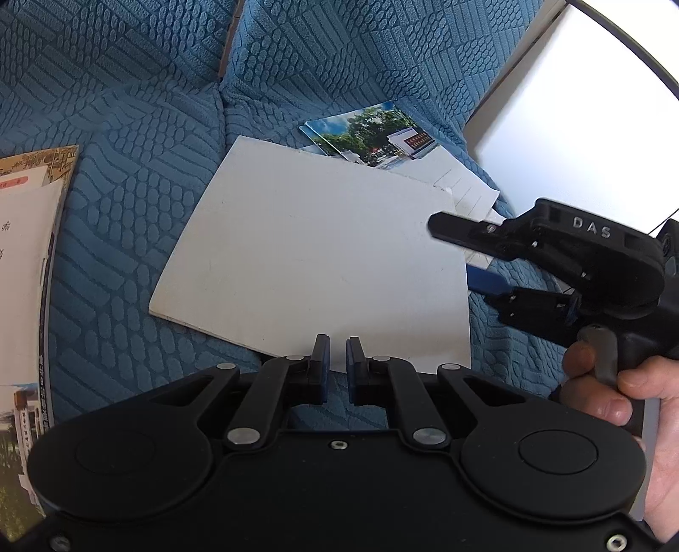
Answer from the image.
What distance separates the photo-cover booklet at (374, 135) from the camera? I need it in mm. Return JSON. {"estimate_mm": 328}
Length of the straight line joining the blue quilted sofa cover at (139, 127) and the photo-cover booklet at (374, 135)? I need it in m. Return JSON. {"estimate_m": 0.24}
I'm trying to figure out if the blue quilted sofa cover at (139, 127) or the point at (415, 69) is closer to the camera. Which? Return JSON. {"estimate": "blue quilted sofa cover at (139, 127)"}
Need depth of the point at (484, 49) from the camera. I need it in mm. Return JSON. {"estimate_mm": 305}
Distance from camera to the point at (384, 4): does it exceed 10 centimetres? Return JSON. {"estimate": true}
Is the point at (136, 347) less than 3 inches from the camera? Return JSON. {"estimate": false}
